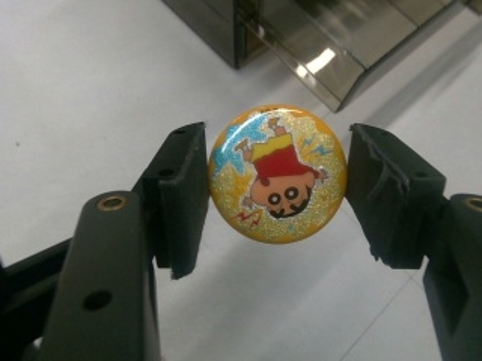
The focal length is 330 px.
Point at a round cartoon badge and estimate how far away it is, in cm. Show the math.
Location: (276, 158)
Opposite edges: (208, 174), (345, 174)
Size in pixels = 345 - 208 = 137 px
Physical size ~ 4.1 cm
Depth = focal length * physical size / size in pixels = 330 * 4.1 / 137 = 9.9 cm
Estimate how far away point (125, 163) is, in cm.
17.5
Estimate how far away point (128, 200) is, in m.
0.075
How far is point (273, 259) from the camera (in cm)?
16.0
